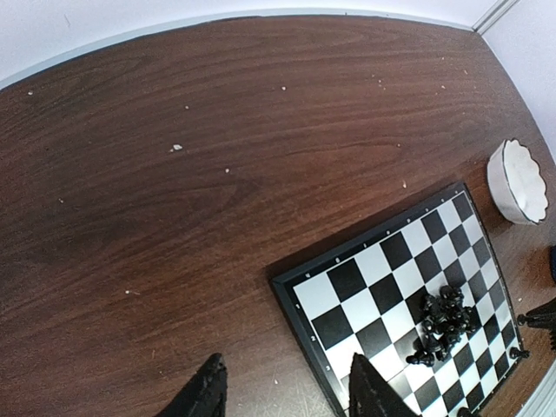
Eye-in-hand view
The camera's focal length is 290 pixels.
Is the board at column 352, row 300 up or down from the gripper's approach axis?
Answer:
Move the gripper down.
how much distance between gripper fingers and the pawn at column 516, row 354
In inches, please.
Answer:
My estimate: 15.3 inches.
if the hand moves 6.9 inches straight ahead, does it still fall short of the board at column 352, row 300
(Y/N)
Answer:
N
